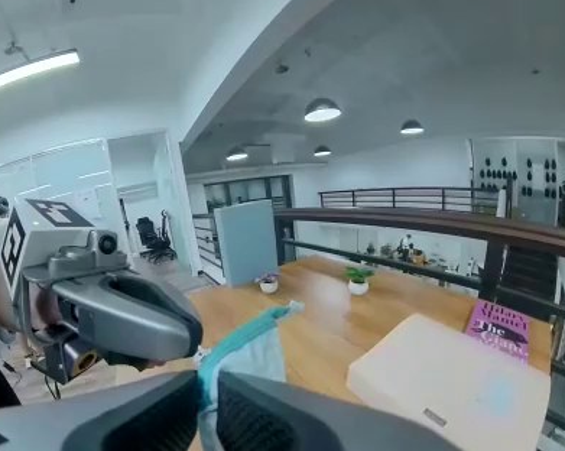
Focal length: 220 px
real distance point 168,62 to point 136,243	421.0 centimetres
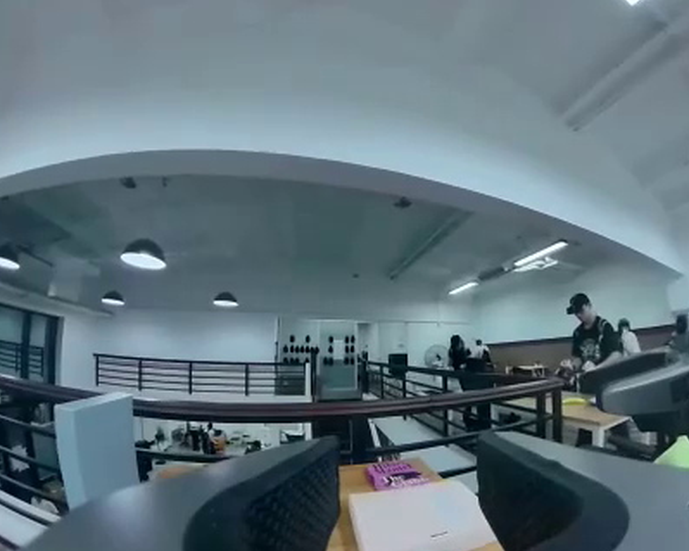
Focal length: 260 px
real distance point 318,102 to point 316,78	24.5 centimetres
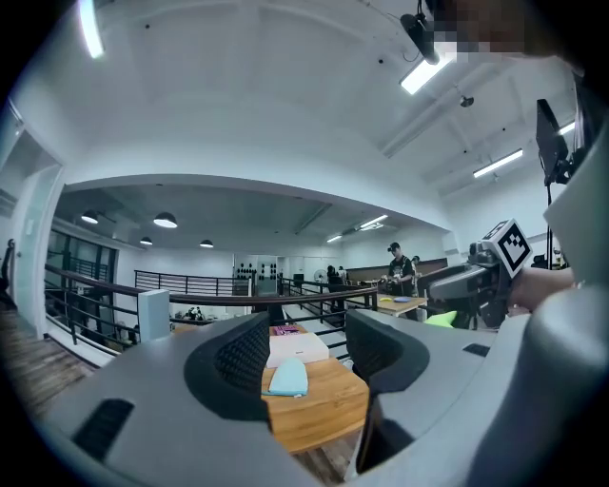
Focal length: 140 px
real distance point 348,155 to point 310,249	498.2 centimetres
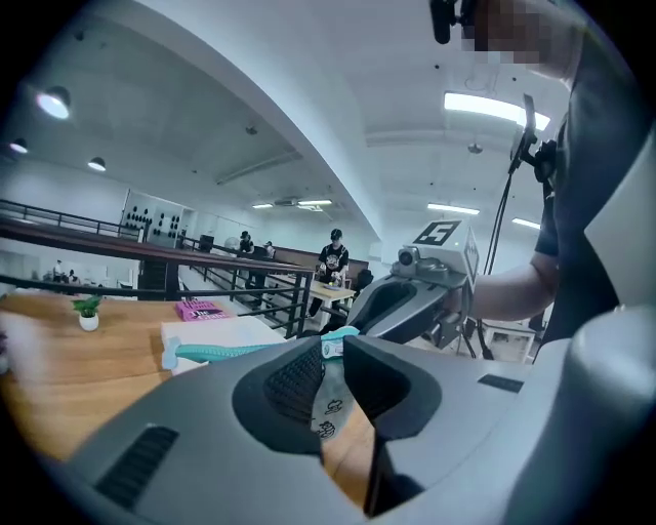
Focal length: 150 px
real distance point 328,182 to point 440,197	351.1 centimetres
